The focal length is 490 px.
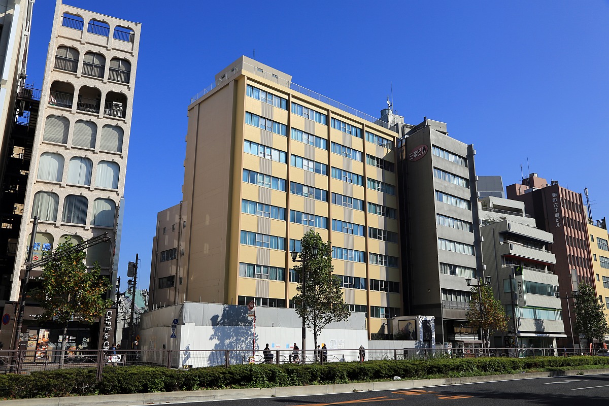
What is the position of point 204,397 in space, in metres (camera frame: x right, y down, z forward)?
(-3.33, 6.49, 16.27)

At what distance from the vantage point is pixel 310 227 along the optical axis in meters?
49.1

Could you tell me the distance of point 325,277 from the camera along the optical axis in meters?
35.3

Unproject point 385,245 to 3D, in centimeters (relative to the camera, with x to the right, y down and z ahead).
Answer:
(940, 489, 5628)

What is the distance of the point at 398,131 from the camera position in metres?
68.0

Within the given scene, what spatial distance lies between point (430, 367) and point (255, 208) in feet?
82.4

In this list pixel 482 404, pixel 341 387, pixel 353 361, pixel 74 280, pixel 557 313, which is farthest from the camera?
pixel 557 313

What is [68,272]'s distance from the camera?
31.1 m

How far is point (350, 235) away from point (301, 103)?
49.7ft

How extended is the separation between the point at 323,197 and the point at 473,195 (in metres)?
23.1

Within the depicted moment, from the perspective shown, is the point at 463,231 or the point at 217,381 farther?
the point at 463,231

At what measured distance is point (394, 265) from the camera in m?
56.8

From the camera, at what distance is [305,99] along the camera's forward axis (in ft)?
171

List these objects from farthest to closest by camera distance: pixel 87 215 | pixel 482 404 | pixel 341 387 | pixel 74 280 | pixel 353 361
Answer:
pixel 87 215 → pixel 74 280 → pixel 353 361 → pixel 341 387 → pixel 482 404

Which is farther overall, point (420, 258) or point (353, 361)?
point (420, 258)

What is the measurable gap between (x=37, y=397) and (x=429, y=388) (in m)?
14.3

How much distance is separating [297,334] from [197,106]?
28.7 m

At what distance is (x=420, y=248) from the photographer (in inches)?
2254

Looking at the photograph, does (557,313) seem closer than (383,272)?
No

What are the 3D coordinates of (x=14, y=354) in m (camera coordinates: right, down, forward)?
(-11.49, 6.00, 19.31)

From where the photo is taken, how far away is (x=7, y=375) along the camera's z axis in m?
14.3

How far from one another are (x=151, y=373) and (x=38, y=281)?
22.7 metres

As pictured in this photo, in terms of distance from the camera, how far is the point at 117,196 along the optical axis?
4400 centimetres
